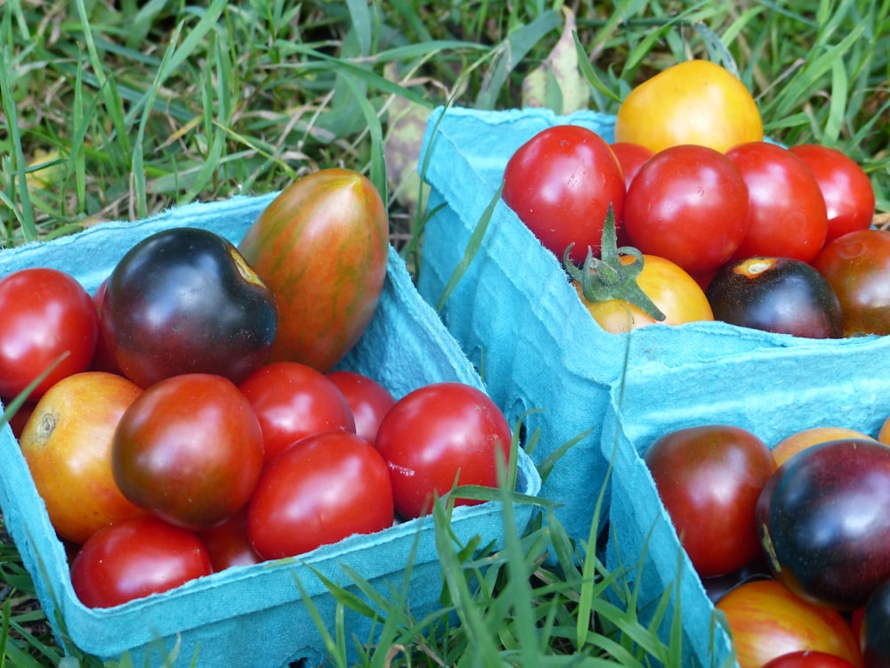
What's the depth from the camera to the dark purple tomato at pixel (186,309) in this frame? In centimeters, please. 34.2
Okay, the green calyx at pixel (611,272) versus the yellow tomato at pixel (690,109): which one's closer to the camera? green calyx
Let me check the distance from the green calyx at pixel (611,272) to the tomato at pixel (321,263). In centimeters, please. 6.8
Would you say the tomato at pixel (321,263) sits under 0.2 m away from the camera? No
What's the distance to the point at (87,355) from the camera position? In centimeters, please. 36.8
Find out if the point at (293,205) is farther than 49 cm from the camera No
